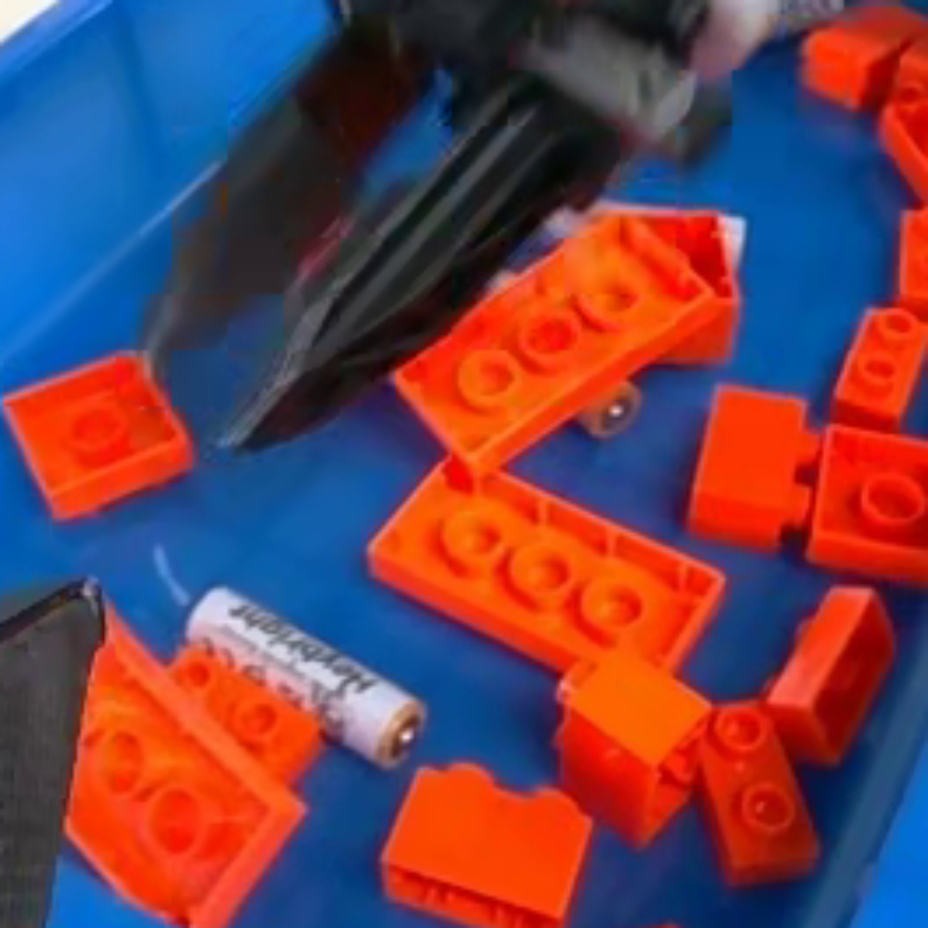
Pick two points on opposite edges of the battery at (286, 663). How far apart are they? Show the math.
Actual span ≈ 4.6 cm
Edge pixels: (193, 606), (411, 740)
Apparent span = √((411 - 193)² + (740 - 606)²) = 256 px
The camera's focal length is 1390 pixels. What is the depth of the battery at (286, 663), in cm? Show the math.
Depth = focal length · actual span / apparent span = 1390 · 4.6 / 256 = 25.0 cm
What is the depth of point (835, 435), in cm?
27.0
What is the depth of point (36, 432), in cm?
27.6
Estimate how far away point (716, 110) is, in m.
0.256
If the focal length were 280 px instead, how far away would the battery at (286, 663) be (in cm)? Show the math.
Depth = focal length · actual span / apparent span = 280 · 4.6 / 256 = 5.0 cm
